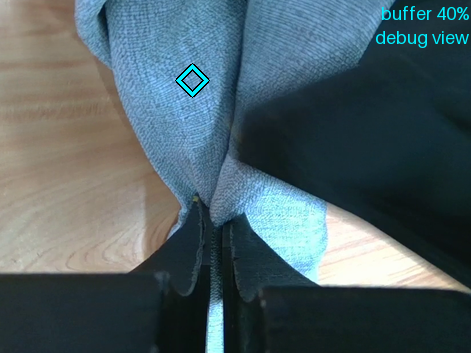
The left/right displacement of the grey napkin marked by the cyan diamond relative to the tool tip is 8 mm left.
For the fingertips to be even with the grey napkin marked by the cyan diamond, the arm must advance 9 mm.
